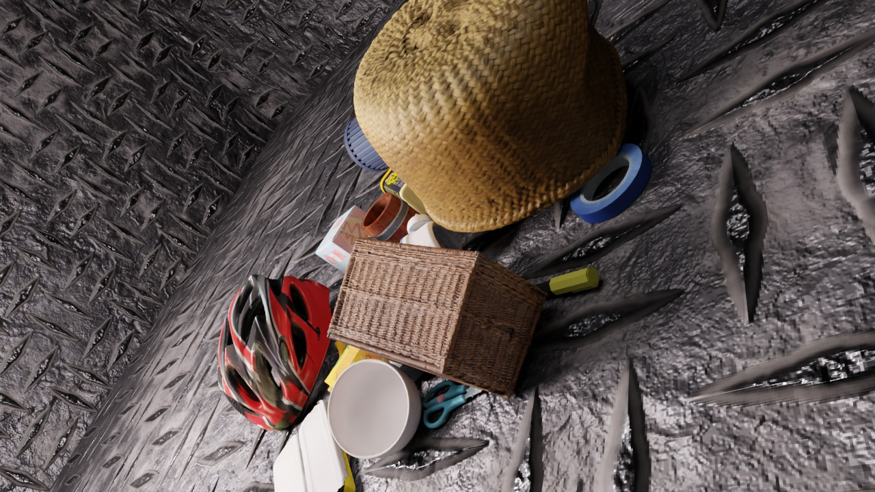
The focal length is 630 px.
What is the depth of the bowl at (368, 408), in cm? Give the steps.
Opposite edges: (371, 359), (371, 458)
Real size ≈ 11.1 cm
Size in the image = 458 − 359 = 99 px
Distance = focal length × real size / size in the image = 630 × 11.1 / 99 = 70.6 cm
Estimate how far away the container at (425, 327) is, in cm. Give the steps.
Opposite edges: (343, 277), (532, 340)
Real size ≈ 20.2 cm
Size in the image = √((532 − 343)² + (340 − 277)²) = 199 px
Distance = focal length × real size / size in the image = 630 × 20.2 / 199 = 63.9 cm
